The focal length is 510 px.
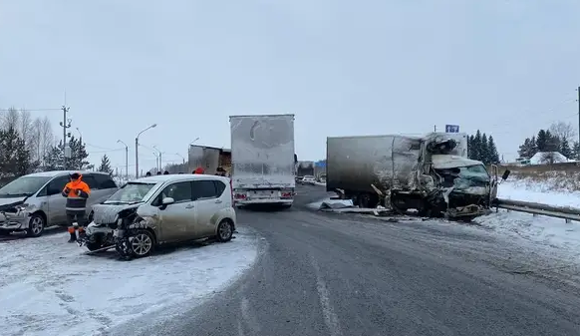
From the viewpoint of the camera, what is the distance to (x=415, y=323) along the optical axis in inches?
236

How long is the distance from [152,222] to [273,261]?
8.97ft

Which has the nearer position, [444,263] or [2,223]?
[444,263]

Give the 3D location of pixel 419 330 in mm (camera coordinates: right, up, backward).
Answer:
(1420, -1790, -5732)

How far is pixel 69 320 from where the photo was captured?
20.3ft

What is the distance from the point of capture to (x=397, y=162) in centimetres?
2045

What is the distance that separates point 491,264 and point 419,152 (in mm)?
10420

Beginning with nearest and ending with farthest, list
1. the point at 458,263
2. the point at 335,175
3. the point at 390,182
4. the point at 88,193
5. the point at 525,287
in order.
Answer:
the point at 525,287
the point at 458,263
the point at 88,193
the point at 390,182
the point at 335,175

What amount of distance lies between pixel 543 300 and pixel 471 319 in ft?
5.18

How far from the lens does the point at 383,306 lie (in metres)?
6.73

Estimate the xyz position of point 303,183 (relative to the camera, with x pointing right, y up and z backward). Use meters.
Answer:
(1.66, -1.99, -64.29)

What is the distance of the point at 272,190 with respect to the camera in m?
21.6

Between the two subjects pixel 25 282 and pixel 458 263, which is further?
pixel 458 263

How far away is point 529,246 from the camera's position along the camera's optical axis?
12.2 meters

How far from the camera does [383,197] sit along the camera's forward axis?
2176 cm

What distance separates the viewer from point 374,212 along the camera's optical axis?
21.4 metres

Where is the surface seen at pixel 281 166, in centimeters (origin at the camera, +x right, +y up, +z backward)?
(-36, 8, -2131)

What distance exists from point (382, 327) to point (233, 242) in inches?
288

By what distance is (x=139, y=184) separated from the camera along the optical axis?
11.8 metres

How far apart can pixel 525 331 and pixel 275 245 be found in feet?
23.6

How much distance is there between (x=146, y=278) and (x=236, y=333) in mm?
3379

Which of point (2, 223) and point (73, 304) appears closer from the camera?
point (73, 304)

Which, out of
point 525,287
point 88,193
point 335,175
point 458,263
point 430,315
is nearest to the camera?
point 430,315
